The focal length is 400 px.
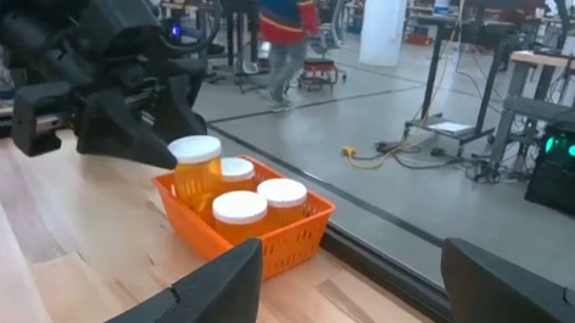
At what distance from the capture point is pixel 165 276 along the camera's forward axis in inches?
13.79

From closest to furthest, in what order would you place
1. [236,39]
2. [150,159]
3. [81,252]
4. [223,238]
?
[223,238]
[150,159]
[81,252]
[236,39]

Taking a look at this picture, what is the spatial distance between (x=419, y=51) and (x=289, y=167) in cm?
355.3

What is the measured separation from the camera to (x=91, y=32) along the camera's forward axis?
346 mm

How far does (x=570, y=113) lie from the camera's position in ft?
7.486

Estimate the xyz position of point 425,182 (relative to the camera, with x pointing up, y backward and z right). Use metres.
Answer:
(-0.138, -2.548, 0.915)

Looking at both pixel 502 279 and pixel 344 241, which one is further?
pixel 344 241

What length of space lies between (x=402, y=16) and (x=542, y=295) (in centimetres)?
536.9

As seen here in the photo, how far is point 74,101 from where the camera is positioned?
319mm

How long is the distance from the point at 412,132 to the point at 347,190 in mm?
1321

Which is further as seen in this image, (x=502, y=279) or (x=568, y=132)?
(x=568, y=132)

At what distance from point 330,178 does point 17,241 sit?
223.7 centimetres

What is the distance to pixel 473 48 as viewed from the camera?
2.891 meters

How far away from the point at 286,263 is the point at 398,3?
5.105 m

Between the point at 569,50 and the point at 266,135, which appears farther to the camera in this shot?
the point at 266,135

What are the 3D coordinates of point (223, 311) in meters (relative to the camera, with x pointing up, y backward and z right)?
(-0.028, -0.074, -0.012)

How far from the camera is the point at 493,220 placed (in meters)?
2.108

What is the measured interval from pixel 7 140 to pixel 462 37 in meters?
2.829

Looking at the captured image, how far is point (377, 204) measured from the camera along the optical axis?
2.241 meters

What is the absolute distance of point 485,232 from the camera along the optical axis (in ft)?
6.505

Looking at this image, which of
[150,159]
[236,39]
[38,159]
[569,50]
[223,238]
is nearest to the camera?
[223,238]

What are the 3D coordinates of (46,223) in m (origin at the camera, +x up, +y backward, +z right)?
(-0.065, -0.420, -0.247)

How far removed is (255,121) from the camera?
355.5 centimetres
